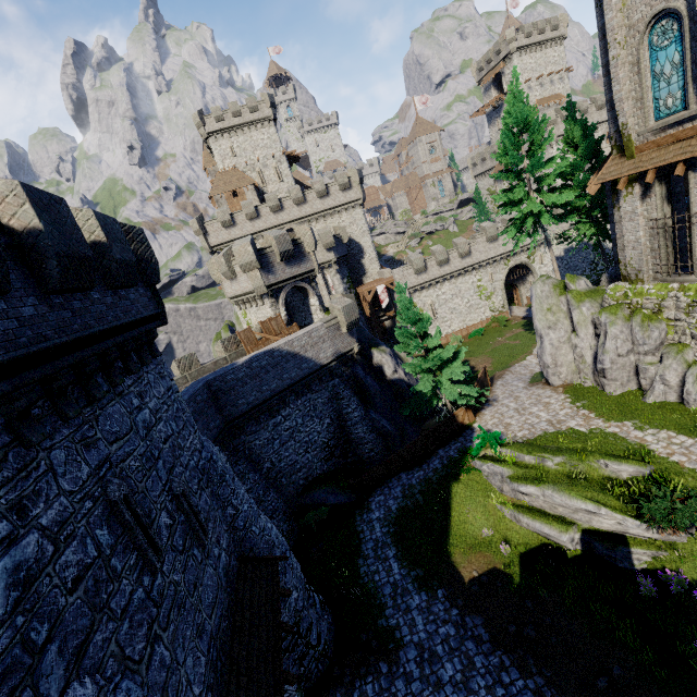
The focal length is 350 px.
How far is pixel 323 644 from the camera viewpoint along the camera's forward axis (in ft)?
44.5

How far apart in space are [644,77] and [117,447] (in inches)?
945

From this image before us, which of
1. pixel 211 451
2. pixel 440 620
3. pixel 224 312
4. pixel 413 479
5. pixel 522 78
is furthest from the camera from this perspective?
pixel 224 312

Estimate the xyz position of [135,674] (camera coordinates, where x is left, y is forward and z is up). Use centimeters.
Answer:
(338, 554, -518)

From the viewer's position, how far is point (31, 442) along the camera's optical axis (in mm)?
5102

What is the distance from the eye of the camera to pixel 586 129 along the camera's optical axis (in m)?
23.2

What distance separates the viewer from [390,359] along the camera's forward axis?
26750 mm

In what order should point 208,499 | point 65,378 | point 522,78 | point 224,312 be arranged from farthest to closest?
point 224,312 > point 522,78 > point 208,499 > point 65,378

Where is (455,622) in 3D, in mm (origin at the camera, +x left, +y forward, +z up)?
(-4081, 13258, -10420)

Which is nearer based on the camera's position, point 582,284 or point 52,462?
point 52,462

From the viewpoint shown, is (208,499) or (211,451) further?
(211,451)

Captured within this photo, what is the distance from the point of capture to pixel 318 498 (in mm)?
21750

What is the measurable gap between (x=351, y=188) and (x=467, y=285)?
19055mm

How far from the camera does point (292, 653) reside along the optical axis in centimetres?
1238

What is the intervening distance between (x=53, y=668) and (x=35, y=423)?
10.5ft

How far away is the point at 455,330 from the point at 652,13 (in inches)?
1276

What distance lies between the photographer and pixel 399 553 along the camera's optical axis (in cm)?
1697

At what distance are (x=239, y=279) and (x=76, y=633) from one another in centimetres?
2337

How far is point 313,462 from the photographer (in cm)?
2284

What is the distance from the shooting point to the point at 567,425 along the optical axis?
18109 millimetres

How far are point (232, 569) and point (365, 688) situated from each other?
681cm

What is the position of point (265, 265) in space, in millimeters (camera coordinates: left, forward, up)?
(5935, 24828, 5935)

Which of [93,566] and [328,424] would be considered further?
[328,424]
